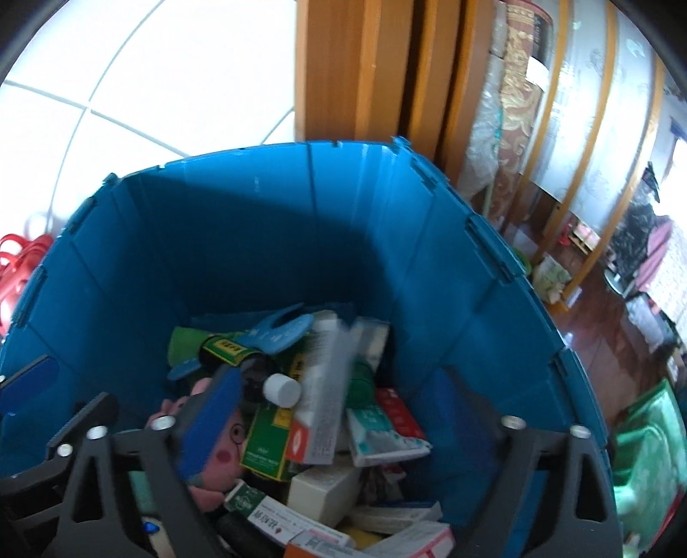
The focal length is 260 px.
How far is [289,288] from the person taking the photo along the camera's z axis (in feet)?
1.440

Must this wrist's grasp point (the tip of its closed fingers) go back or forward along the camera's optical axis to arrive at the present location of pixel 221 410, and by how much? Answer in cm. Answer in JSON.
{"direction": "back", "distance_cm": 4.2}

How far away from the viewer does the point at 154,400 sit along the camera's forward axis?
273 mm

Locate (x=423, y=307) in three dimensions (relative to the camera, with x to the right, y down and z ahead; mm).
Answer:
(81, 14, 245)

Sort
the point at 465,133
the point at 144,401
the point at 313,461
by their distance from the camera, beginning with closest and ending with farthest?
the point at 313,461
the point at 144,401
the point at 465,133

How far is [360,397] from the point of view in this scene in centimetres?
25.1

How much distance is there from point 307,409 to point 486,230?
0.202m

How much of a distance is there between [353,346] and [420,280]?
0.095m

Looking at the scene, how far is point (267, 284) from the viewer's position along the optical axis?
425mm

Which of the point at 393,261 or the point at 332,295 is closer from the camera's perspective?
the point at 393,261

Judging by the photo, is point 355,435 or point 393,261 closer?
point 355,435

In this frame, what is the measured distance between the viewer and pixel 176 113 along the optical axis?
14.13 inches

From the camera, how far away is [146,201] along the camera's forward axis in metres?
0.279

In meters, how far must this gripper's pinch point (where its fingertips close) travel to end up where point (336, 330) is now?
0.122

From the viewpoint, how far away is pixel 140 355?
26.8cm

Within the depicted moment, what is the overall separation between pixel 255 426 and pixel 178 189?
0.300 m

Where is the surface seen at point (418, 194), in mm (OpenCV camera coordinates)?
(78, -97, 240)

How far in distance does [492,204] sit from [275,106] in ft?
2.522

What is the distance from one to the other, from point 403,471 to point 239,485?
190 mm

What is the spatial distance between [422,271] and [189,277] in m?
0.352

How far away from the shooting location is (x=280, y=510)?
0.530 feet

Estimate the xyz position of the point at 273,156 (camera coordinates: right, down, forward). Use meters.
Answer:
(-0.079, -0.165, 0.284)

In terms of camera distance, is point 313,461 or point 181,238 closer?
point 313,461

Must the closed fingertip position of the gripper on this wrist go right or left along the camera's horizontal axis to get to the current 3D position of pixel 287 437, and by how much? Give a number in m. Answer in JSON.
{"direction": "left", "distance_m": 0.047}

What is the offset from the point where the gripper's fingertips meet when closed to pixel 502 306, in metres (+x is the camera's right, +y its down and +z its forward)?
(0.103, -0.028, 0.016)

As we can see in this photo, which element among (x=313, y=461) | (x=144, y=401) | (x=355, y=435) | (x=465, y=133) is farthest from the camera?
(x=465, y=133)

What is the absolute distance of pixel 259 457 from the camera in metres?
0.200
